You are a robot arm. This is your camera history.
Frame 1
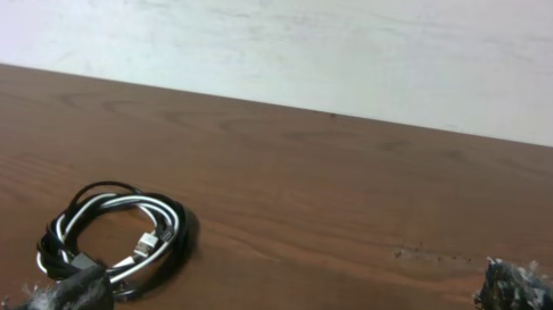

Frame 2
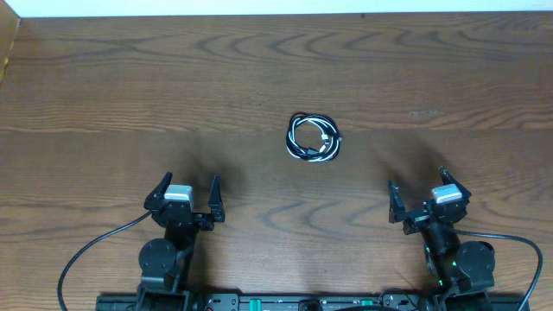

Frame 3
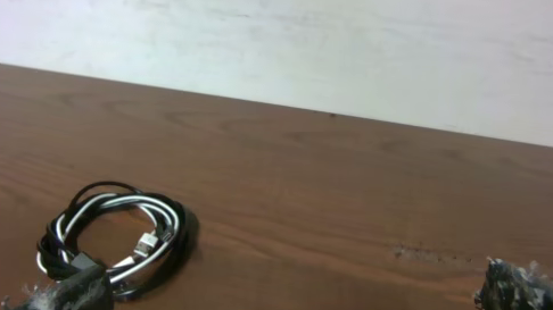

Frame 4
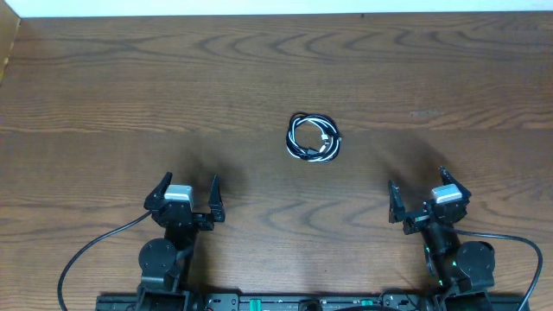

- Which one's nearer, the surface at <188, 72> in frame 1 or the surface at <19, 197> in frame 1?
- the surface at <19, 197> in frame 1
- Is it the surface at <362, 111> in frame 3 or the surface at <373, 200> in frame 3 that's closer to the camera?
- the surface at <373, 200> in frame 3
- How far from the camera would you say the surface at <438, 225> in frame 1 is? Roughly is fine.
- approx. 38 cm
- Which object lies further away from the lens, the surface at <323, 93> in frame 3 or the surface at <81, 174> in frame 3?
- the surface at <323, 93> in frame 3
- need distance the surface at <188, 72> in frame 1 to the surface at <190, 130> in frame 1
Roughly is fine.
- approx. 15 cm
